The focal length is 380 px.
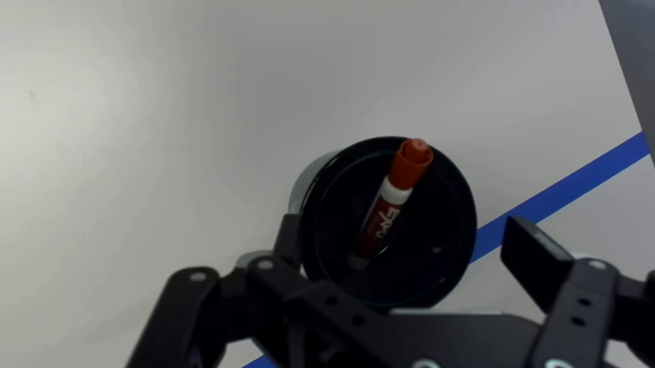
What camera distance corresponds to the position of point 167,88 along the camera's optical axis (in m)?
0.257

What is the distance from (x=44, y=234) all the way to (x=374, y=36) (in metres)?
0.270

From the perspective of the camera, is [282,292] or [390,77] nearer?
[282,292]

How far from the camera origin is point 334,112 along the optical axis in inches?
11.23

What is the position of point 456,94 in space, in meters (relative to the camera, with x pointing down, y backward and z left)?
(-0.075, -0.308, -0.104)

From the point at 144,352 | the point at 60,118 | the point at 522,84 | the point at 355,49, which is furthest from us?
the point at 522,84

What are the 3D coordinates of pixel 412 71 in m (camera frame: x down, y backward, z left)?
(-0.090, -0.297, -0.065)

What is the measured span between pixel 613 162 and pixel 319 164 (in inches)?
11.02

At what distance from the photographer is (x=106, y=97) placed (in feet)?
0.819

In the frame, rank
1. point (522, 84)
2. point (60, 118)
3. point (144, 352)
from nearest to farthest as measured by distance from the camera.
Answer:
point (144, 352) < point (60, 118) < point (522, 84)

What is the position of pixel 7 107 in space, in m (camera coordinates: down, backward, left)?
(-0.050, -0.237, 0.203)

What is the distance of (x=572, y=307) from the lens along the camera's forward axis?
8.9 centimetres

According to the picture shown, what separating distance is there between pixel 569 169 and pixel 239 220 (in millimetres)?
292

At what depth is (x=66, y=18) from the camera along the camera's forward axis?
24.1 centimetres

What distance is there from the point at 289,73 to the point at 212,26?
61 mm

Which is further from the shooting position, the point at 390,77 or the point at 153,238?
the point at 390,77

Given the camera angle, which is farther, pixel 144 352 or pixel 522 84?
pixel 522 84

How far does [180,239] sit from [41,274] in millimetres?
89

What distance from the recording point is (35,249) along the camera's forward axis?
24.7cm

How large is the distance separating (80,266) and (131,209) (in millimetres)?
50

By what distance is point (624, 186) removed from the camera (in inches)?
13.94

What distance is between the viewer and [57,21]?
0.240 metres

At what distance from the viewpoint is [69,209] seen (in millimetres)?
250
